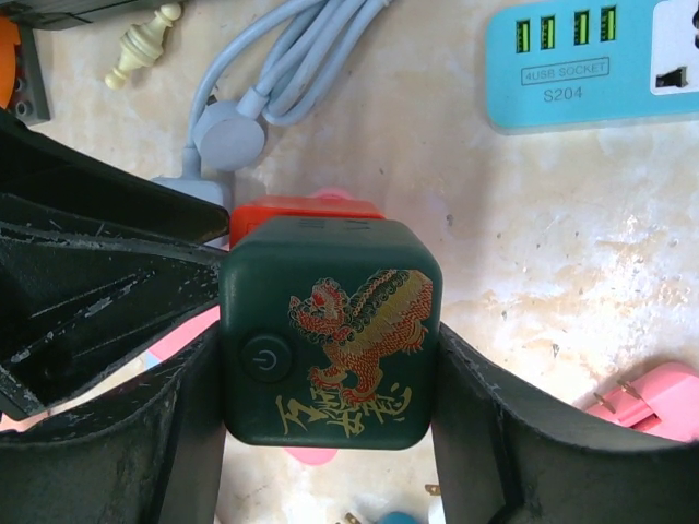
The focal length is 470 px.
Q: Pixel column 697, row 140 closer than pixel column 175, row 503?
[A] No
[B] Yes
A: A
Q: Compared with pixel column 158, row 332, is pixel column 105, row 81 closer to the camera?
[A] No
[B] Yes
A: A
Q: Report the depth value at pixel column 533, row 175.
[A] 37.0 cm
[B] 59.5 cm
[C] 23.0 cm
A: C
Q: Depth to pixel column 649, row 407, please.
[A] 13.6 cm
[B] 34.1 cm
[C] 21.5 cm
A: C
Q: How distant is pixel column 175, row 503 from pixel column 49, row 237?
[A] 18.2 cm
[B] 8.4 cm
A: B
Q: Tell me how far into the scene pixel column 49, row 237 sits, measured from the camera.
[A] 8.0 cm
[B] 12.8 cm
A: B
Q: For the log: distance between pixel column 649, row 407 and pixel column 697, row 140?
[A] 12.1 cm
[B] 17.2 cm
[C] 8.6 cm
[D] 24.4 cm
A: A
Q: Roughly how far is pixel column 158, row 332 from pixel column 533, row 175 in the actual scene?
[A] 4.6 cm
[B] 9.2 cm
[C] 36.1 cm
[D] 18.2 cm
A: D
